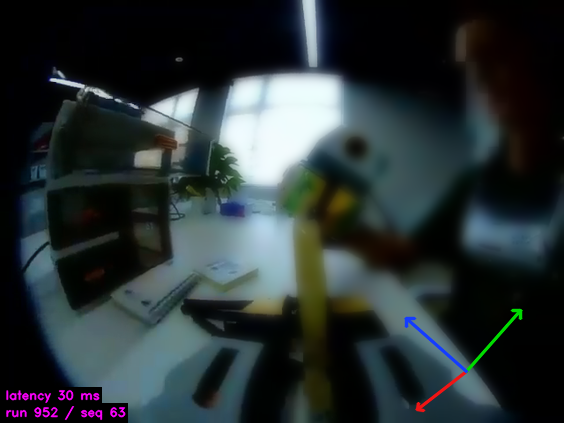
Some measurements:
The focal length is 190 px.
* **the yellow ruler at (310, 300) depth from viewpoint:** 8.3 cm
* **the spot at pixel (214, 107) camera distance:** 228.0 cm
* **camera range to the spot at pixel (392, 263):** 32.5 cm
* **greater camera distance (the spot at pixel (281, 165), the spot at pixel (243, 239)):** the spot at pixel (281, 165)
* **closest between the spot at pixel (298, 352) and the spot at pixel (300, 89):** the spot at pixel (298, 352)
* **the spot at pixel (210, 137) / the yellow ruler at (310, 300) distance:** 25.7 cm
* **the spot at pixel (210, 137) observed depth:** 23.3 cm
